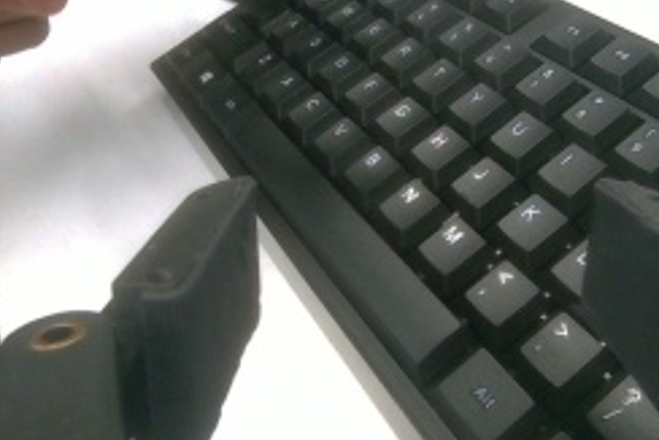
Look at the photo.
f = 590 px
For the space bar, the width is 18 mm.
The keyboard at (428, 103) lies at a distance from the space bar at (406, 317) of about 75 mm.
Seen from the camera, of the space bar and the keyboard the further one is the keyboard.
